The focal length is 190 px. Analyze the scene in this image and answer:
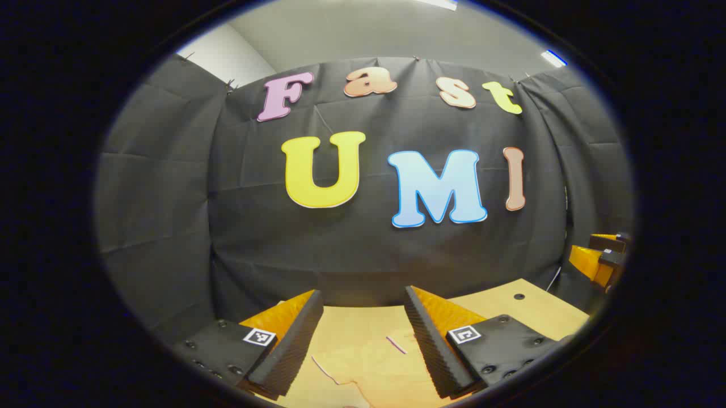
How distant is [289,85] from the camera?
1.040 metres

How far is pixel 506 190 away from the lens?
2.259 ft

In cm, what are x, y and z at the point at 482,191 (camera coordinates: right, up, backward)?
(54.3, 8.1, -69.3)

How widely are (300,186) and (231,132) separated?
2.590 feet

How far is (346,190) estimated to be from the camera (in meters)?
0.766

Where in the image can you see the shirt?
[363, 370]

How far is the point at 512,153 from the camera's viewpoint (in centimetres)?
68.0

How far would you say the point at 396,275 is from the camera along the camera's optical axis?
0.693 meters

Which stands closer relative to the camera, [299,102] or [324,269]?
[324,269]

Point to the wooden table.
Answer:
(539, 312)

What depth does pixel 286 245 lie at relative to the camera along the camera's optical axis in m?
0.728

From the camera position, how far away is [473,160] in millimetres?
718

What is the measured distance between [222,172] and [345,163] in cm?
76.2

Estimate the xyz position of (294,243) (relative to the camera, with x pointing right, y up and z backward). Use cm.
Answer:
(-29.3, -18.1, -72.7)

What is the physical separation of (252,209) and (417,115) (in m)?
1.015

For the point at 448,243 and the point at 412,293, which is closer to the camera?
the point at 412,293

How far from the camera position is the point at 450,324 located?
0.076 meters

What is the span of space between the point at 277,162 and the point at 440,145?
2.709ft

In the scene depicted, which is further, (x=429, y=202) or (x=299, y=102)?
(x=299, y=102)
